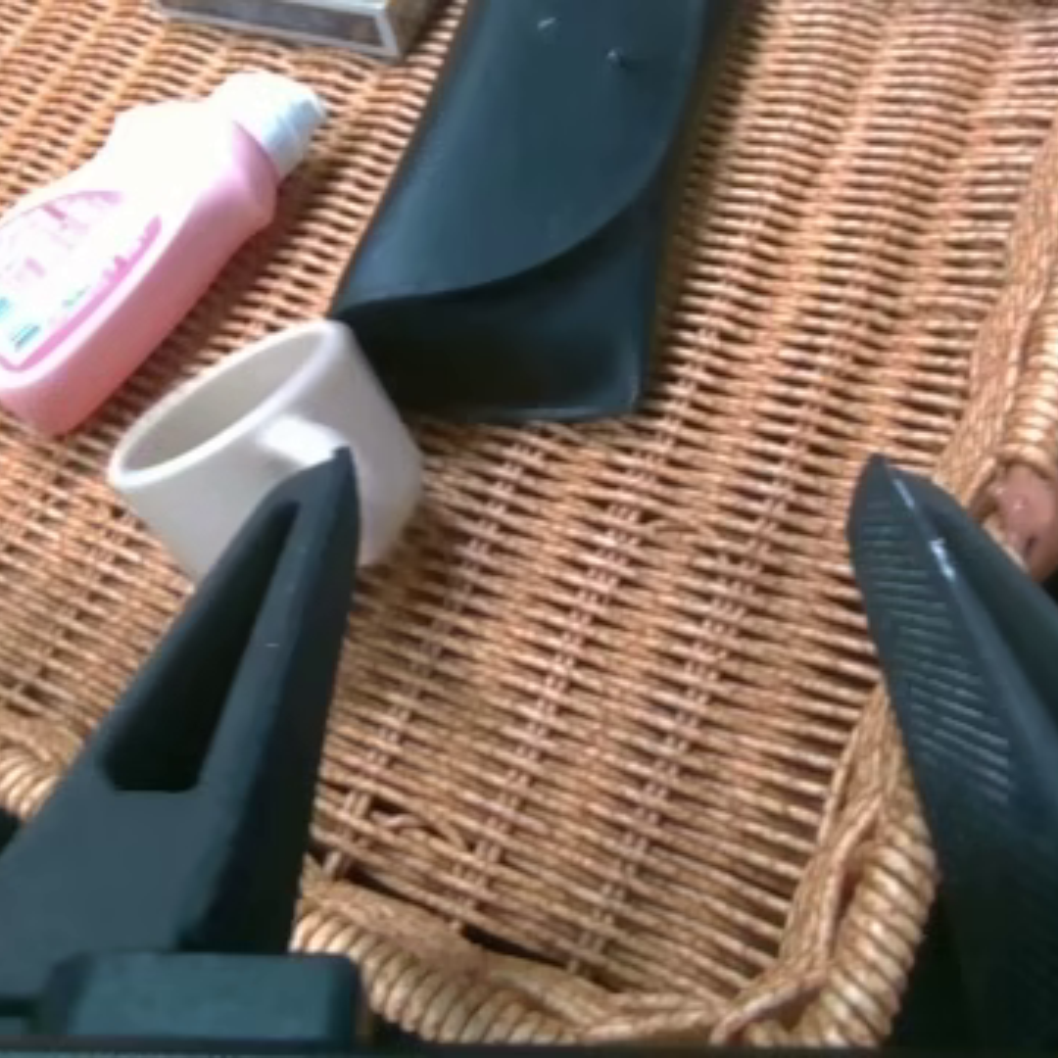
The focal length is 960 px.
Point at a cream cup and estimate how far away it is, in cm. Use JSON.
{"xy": [260, 442], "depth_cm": 18.3}
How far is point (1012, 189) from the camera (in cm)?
23.3
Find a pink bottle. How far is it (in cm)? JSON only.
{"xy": [101, 251], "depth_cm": 24.0}
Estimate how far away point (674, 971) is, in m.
0.178
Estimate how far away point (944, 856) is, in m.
0.106
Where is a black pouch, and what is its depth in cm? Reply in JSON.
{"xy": [539, 177], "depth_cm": 21.4}
